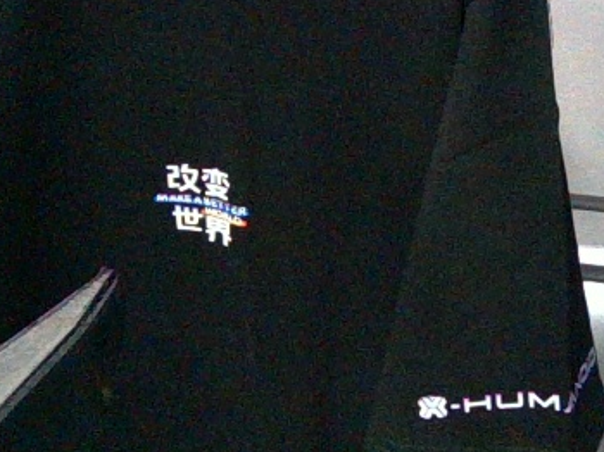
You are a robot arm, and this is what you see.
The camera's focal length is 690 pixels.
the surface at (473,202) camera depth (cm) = 28.8
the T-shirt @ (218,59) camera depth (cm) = 28.8
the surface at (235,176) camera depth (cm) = 32.1
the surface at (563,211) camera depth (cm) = 29.6
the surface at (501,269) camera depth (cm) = 29.7
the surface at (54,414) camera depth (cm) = 8.3
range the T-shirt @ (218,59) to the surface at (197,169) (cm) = 5.5
